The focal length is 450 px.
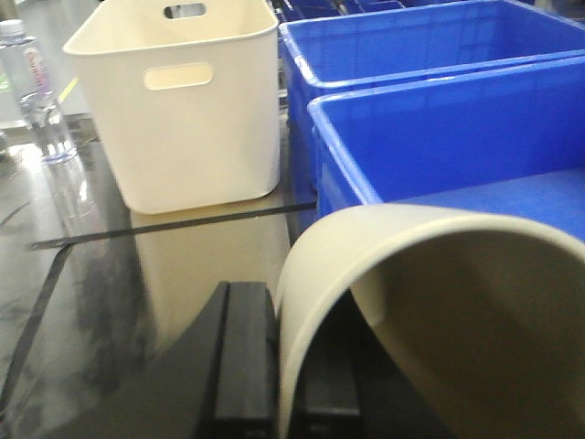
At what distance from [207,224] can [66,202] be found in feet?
0.764

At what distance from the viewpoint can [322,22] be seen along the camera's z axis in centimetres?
75.1

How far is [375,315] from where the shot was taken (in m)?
0.176

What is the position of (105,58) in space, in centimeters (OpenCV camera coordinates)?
(-19.1, -15.3, 49.1)

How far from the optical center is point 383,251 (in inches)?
3.41

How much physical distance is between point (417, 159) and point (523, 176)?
166 millimetres

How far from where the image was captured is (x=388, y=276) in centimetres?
17.3

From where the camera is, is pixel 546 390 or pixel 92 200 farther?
pixel 92 200

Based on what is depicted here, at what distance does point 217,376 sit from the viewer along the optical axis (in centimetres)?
8.0

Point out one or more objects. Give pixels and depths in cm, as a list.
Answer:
- cream cup [439, 303]: 15.4 cm
- counter [138, 303]: 49.6 cm

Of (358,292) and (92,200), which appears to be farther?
(92,200)

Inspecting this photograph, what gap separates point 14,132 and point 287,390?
0.959 metres

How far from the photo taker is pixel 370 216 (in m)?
0.117

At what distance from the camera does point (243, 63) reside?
1.702 feet

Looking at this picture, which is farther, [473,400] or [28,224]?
[28,224]

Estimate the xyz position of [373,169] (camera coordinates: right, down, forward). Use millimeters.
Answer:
(114, -37, 557)

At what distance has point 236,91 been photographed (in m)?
0.535

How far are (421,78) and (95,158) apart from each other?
0.552m
